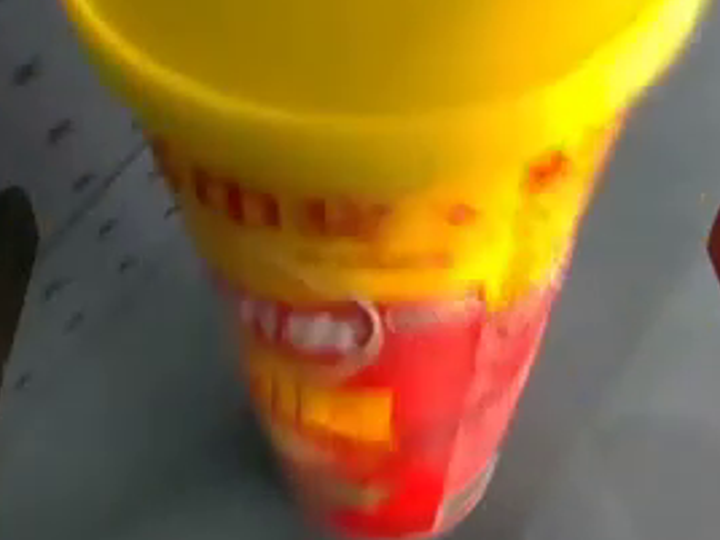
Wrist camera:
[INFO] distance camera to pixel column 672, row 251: 289 mm
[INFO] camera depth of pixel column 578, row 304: 282 mm
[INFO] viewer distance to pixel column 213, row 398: 274 mm
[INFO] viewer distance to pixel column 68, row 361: 280 mm
